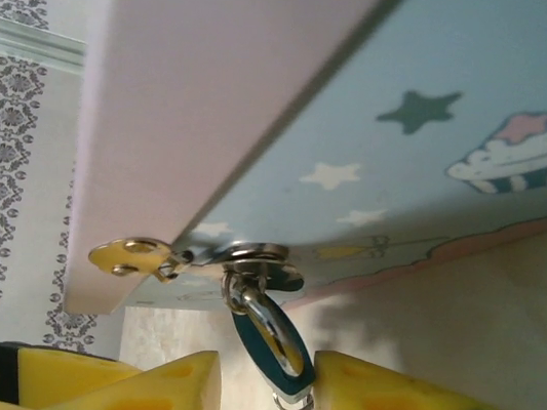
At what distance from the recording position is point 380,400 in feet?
0.231

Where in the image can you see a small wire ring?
[295,407]

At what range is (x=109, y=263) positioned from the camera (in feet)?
0.246

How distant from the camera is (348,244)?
0.250 ft

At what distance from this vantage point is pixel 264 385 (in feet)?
0.507

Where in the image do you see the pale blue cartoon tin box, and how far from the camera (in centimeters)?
(431, 101), 4.0 centimeters

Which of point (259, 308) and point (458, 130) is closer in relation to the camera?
point (458, 130)

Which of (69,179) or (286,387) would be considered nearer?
(286,387)

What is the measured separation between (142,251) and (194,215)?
16 millimetres

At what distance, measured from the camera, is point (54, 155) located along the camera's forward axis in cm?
63.5

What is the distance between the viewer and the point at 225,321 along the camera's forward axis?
20.5 cm

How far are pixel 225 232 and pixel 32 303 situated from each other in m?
0.635

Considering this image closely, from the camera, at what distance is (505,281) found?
76 millimetres

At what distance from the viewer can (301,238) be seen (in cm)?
7.2

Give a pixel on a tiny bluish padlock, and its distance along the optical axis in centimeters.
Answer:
(267, 345), 8.6 centimeters

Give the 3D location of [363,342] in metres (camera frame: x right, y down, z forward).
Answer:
(0.025, 0.038, 0.109)

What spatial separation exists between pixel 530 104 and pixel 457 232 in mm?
34

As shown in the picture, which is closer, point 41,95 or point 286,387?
point 286,387

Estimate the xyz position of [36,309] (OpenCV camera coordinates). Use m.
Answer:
(-0.350, 0.154, 0.580)

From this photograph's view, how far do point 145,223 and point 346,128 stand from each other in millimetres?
35
